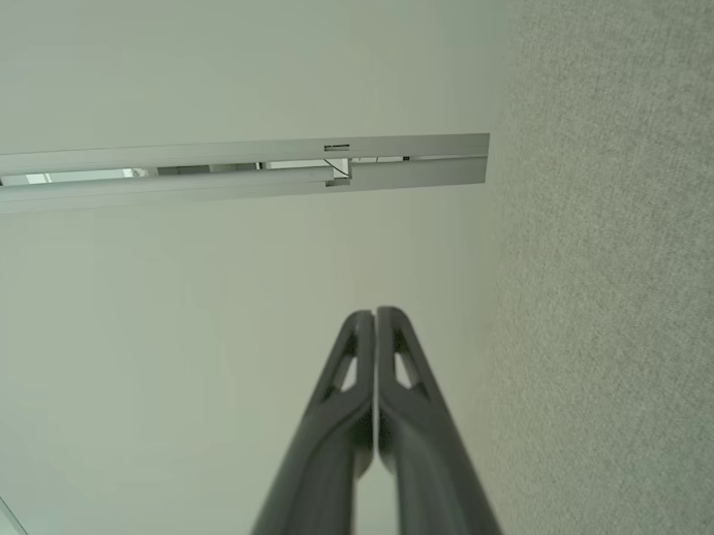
(1) Estimate how far the point at [631, 201] lies from the point at [658, 351] in the physical scene.
Solution: approx. 6.2 cm
(2) Is the point at [597, 415] nearer than 10 cm to the camera or not? Reply YES or NO.
Solution: NO
(3) distance from camera to the point at [631, 201]?
Solution: approx. 21.2 cm
